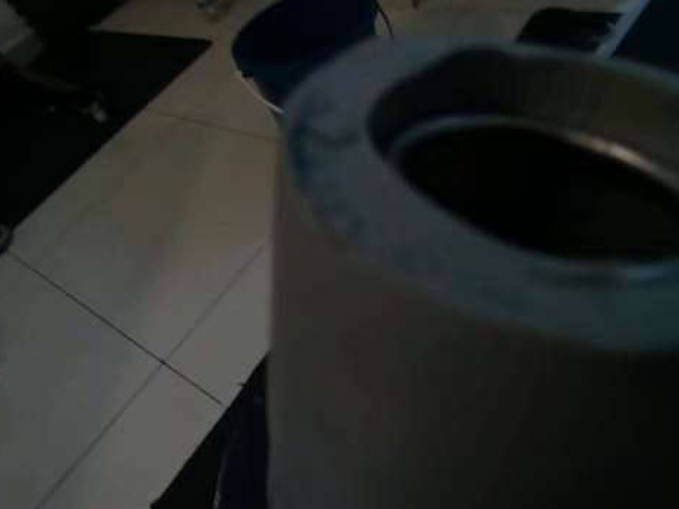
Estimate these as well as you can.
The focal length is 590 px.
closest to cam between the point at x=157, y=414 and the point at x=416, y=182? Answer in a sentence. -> Between the point at x=157, y=414 and the point at x=416, y=182, the one that comes first in depth is the point at x=416, y=182.
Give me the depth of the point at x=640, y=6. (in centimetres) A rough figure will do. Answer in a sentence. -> The point at x=640, y=6 lies at roughly 129 centimeters from the camera.
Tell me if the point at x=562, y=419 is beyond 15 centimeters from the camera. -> Nope
